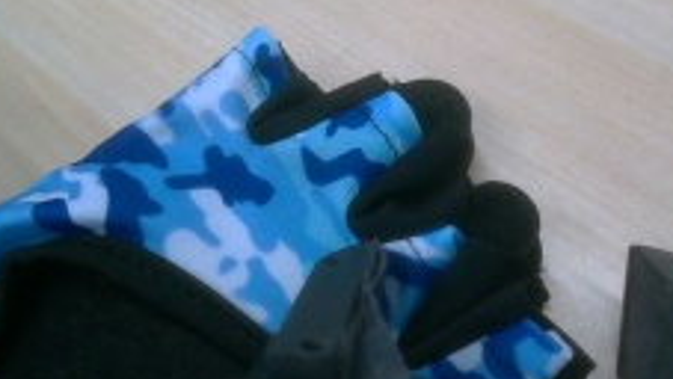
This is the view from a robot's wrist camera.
Depth comparison of point column 357, row 16 and point column 668, row 185: the farther is point column 357, row 16.
Of point column 176, row 211 and point column 535, row 196, the one nearer the lens is point column 176, row 211.
Point column 561, row 128 sits 12.7 cm from the camera.
Relative to the camera, point column 256, row 10 sits at a depth of 16.8 cm.
